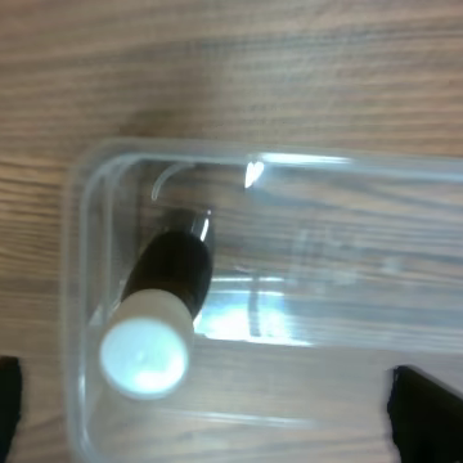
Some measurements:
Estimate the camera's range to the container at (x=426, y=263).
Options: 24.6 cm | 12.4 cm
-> 24.6 cm
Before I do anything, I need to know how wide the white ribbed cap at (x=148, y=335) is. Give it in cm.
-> 2.7 cm
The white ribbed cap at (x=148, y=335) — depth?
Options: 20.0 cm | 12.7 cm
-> 12.7 cm
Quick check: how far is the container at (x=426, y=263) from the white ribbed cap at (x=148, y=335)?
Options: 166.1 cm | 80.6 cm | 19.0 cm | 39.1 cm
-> 19.0 cm
